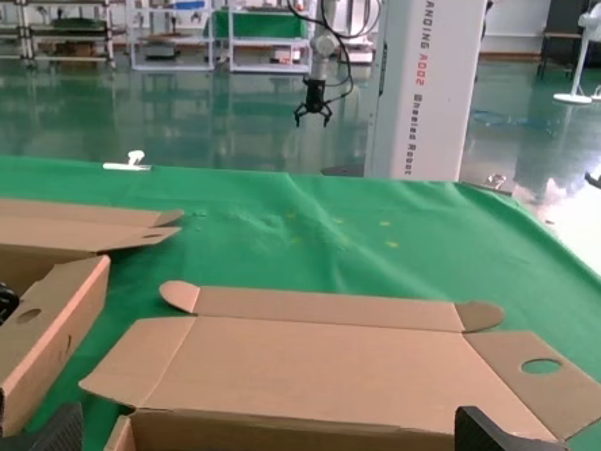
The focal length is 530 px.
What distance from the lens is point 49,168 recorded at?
78.1cm

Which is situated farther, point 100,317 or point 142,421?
point 100,317

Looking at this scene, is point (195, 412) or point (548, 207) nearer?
point (195, 412)

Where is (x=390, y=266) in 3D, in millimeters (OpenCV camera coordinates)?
(98, 44, 599)

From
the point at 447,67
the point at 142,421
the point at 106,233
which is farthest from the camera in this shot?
the point at 447,67

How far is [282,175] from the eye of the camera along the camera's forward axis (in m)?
0.823

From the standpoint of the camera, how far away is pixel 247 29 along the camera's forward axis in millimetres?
4745

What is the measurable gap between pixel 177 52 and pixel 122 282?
5.488 m

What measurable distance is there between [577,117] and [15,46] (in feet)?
18.351

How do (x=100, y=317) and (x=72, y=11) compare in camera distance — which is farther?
(x=72, y=11)

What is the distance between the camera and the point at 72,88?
4.463 metres

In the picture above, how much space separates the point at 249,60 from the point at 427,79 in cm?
392.5

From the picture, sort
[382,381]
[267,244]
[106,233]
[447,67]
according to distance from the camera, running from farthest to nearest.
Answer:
[447,67]
[267,244]
[106,233]
[382,381]

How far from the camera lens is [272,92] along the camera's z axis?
4670 mm

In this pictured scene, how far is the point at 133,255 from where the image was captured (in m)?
0.574

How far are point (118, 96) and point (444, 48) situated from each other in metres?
3.458

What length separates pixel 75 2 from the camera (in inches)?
201.09

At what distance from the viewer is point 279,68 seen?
16.249 feet

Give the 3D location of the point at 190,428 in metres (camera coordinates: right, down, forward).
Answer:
(-0.064, 0.117, 0.306)

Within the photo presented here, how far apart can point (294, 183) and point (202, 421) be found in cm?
52.5

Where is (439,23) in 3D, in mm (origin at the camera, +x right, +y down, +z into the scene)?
(376, -549, 1453)

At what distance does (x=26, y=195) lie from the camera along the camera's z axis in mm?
686

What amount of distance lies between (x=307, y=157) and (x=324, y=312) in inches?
107.11
